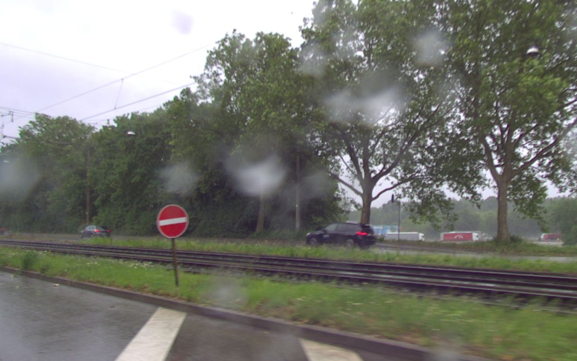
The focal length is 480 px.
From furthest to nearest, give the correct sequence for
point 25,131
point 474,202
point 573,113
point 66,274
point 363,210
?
point 25,131, point 363,210, point 474,202, point 573,113, point 66,274

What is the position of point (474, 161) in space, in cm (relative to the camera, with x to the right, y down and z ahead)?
(1182, -117, 2924)

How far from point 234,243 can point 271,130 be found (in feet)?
43.7

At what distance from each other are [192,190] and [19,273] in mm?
34374

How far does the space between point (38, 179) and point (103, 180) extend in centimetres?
1783

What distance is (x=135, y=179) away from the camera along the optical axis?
5453 cm

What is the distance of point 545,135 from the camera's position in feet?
95.1

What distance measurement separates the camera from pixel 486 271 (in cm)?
1222

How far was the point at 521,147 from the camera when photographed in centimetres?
3044

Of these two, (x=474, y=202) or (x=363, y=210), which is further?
(x=363, y=210)

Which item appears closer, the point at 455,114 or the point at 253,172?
the point at 455,114

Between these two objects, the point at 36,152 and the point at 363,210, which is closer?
the point at 363,210

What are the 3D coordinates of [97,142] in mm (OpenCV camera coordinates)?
(-28109, -5355, 74836)

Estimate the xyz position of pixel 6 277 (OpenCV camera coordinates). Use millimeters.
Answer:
(-8108, 2748, 14671)

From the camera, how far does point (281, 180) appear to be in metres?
40.9

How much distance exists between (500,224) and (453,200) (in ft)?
34.1

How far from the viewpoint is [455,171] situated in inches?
1307

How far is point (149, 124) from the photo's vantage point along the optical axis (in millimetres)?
56890

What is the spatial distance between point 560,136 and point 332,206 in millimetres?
22029

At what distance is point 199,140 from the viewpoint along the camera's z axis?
41601mm

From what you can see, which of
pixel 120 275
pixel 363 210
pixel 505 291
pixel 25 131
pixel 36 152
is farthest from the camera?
pixel 25 131

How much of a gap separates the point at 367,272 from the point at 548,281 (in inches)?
174

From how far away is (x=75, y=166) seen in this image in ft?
236
